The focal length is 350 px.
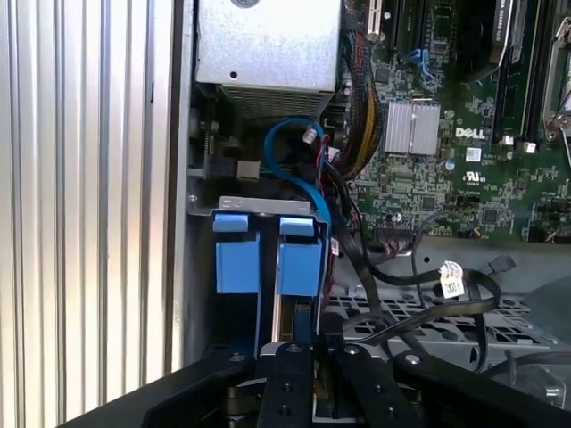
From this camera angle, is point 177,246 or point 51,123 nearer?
point 177,246

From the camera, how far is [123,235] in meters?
0.328

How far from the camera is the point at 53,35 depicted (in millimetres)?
307

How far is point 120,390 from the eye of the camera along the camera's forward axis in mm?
346

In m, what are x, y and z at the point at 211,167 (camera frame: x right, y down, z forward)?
(-0.039, -0.027, 0.184)

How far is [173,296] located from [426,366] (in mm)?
113

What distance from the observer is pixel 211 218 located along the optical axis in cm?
17.4

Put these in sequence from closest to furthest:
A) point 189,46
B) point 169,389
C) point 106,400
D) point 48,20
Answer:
point 169,389
point 189,46
point 48,20
point 106,400

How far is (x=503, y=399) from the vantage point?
0.085 m

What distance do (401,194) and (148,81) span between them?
0.811ft

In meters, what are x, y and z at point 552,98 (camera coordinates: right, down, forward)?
(0.228, -0.103, 0.299)

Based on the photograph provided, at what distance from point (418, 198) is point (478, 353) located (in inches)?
5.16

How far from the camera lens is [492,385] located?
9.1 cm

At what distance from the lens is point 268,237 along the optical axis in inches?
7.19

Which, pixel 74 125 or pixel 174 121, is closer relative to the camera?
pixel 174 121

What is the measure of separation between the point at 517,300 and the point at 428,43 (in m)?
0.249

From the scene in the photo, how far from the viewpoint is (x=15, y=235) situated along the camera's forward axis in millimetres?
324

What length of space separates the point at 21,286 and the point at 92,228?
3.48 inches

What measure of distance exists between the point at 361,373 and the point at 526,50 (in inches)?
11.64

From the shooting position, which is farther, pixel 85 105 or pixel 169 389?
pixel 85 105

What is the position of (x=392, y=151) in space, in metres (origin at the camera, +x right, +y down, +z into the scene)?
(0.089, -0.057, 0.297)

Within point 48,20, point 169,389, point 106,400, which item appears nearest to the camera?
point 169,389

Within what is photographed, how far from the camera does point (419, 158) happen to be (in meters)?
0.303
